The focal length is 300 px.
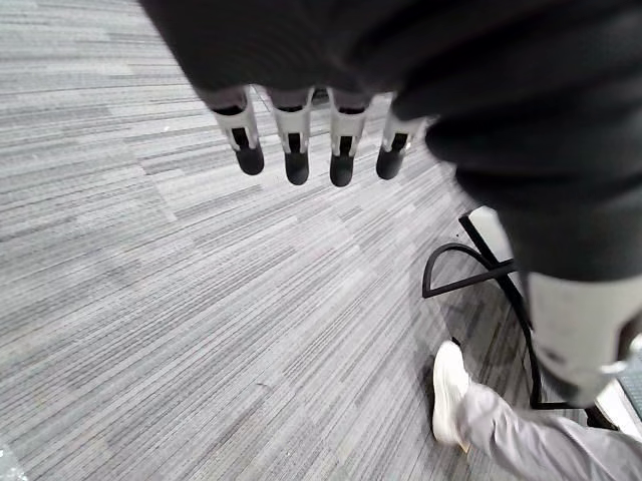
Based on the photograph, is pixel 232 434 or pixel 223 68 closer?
pixel 223 68

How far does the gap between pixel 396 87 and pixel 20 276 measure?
22.75 inches

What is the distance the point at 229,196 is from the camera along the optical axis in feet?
2.219

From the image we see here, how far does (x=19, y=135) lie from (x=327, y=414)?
28.91 inches

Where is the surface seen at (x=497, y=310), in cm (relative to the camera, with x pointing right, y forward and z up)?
(69.0, 125.3, -24.8)

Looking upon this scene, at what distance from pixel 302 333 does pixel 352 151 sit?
1.831ft

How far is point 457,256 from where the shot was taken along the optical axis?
47.62 inches

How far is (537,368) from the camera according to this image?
1238mm

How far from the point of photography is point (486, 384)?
101.0 centimetres

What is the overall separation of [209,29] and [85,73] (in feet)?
2.438

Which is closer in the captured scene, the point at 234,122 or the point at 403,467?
the point at 234,122

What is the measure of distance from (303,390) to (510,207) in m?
0.626

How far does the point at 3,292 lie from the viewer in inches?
16.01

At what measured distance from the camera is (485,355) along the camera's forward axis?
1.070 metres

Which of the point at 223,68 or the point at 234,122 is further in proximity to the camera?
the point at 234,122

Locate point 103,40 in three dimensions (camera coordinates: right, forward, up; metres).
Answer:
(-0.467, 0.625, 0.434)

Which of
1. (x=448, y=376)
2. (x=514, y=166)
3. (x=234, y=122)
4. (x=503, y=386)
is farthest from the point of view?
(x=503, y=386)

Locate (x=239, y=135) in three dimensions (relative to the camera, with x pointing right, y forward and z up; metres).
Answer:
(-0.038, 0.129, 0.049)

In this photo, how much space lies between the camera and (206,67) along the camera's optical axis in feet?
0.232

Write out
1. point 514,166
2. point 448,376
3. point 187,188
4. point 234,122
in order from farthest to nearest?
point 448,376, point 187,188, point 234,122, point 514,166

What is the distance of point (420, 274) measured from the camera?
3.357 ft

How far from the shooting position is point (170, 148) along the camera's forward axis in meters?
0.631

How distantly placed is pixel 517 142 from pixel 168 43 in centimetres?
7.6
